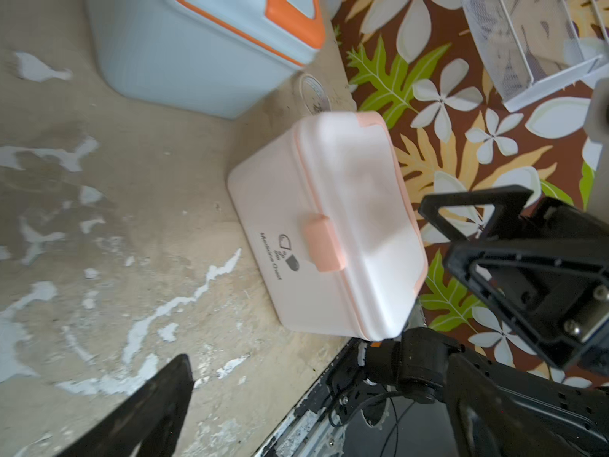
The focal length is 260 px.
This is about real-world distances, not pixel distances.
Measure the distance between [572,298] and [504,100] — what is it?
402mm

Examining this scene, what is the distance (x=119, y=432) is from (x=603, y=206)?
0.247 metres

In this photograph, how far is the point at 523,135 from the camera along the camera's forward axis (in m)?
0.466

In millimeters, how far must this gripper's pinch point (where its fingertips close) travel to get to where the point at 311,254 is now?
155

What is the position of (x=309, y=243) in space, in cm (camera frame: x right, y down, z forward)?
(0.5, 1.3, 24.6)

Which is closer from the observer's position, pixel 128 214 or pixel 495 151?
pixel 128 214

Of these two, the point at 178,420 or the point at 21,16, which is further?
the point at 21,16

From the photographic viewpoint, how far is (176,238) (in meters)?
0.265

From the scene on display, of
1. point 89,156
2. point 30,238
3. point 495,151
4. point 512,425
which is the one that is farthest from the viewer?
point 495,151

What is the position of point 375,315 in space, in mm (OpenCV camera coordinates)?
(67, 76, 238)

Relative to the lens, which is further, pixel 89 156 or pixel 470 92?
pixel 470 92

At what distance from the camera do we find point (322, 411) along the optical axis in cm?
36.0

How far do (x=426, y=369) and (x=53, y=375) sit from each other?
0.382 m

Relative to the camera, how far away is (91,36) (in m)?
0.244

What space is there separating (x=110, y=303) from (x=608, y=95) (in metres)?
0.362

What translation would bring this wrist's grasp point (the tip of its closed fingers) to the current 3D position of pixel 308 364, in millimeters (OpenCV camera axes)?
(0, 127, 262)

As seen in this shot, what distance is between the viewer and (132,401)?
0.074m

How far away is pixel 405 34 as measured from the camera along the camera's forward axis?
568mm

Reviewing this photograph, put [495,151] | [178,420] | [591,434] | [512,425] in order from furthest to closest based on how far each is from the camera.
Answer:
[495,151], [591,434], [178,420], [512,425]

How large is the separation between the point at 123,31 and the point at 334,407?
45.2 cm

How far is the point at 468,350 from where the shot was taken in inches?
13.62

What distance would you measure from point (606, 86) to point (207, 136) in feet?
1.103

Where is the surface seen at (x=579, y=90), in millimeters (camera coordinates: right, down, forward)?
(472, -221, 408)

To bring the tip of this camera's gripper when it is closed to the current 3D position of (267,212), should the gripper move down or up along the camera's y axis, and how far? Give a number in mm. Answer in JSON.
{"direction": "up", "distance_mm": 66}

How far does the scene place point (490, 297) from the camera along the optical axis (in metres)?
0.132

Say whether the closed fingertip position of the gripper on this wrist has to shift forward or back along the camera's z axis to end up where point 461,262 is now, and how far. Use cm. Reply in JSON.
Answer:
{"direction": "forward", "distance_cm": 3.7}

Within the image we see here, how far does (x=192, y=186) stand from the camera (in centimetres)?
28.6
